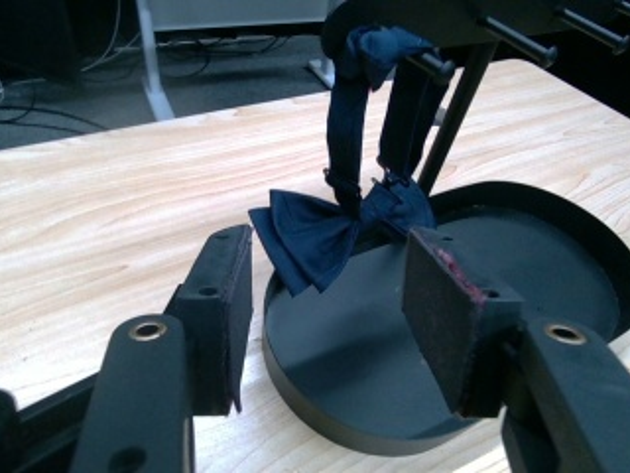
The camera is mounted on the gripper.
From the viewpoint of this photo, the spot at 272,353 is 25cm away.
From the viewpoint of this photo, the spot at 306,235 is 21cm away.
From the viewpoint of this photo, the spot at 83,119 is 145cm away.
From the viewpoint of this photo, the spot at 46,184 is 35cm away.
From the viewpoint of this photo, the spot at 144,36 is 143cm away.
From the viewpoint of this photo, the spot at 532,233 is 39cm away.
